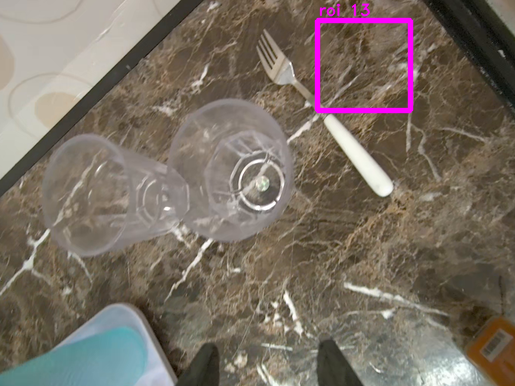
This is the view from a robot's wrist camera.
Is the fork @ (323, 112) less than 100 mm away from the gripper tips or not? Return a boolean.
False
